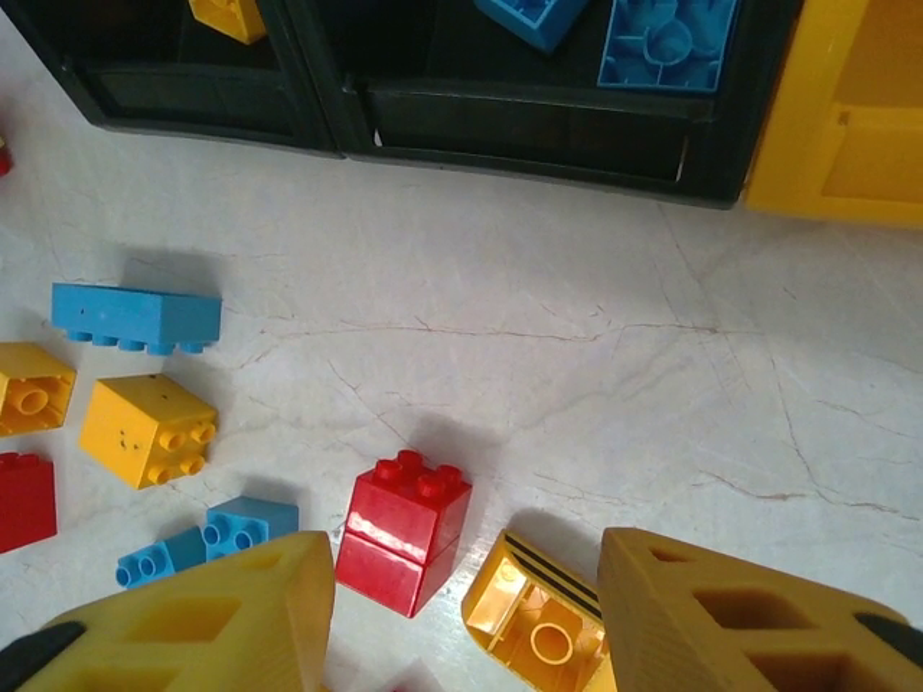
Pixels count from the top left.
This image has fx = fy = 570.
In image coordinates, the gripper lies on the following side of the red two-by-two brick @ (x=407, y=526): right.
For the yellow black-striped brick @ (x=531, y=624) to end up where the red two-by-two brick @ (x=407, y=526) is, the camera-frame move is 1.6 inches to the left, 1.2 inches up and 0.0 inches forward.
